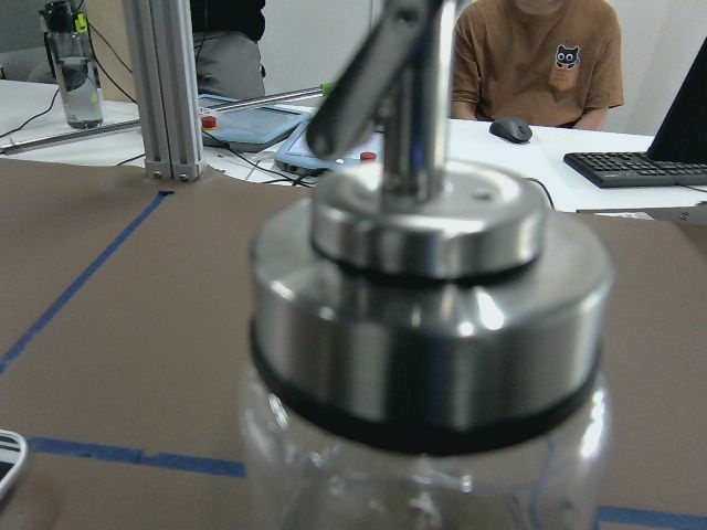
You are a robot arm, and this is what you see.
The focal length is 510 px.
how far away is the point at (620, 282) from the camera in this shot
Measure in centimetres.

50.4 centimetres

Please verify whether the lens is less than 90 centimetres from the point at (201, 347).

yes

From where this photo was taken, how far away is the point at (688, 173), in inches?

38.8 inches

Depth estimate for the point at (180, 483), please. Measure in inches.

11.6 inches

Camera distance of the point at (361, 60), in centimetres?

19.3 centimetres

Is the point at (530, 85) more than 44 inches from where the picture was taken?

yes

